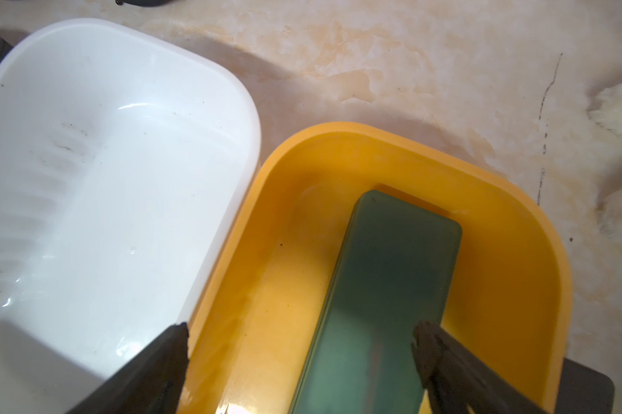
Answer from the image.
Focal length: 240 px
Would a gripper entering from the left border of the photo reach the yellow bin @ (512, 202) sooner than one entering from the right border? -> No.
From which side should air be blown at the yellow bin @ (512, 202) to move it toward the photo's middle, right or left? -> Right.
